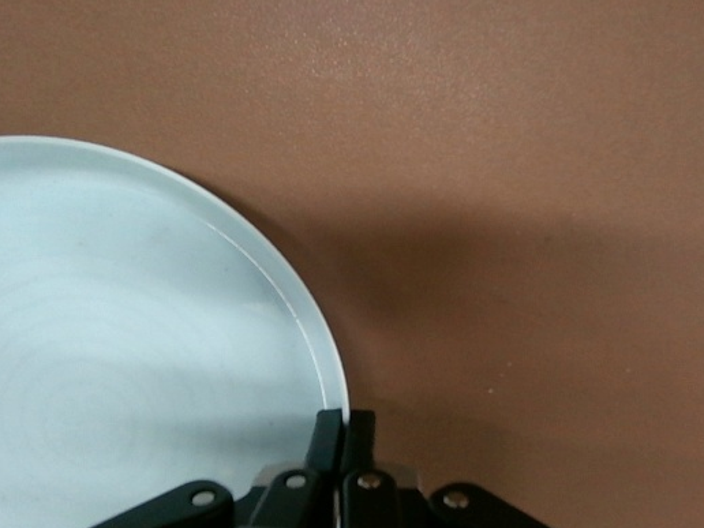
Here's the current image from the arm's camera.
**From this vantage point, how far off is the plate at (108, 359)? Report lengths in mm. Digits only.**
168

**Tell me the distance from the camera to the surface at (195, 172). Report lengths in mm. Digits only.**
159

**Depth to the surface at (463, 190), please. Report lengths in mm. Digits only.**
152

**Tell me the distance from the viewpoint to the surface at (639, 25). Report lengths in mm. Digits only.**
139

**Camera-to-surface at (299, 326) range? Report lengths in mm. Digits only.**
162

**what depth is the surface at (669, 26) at
Report lengths in mm. Digits only.**
138

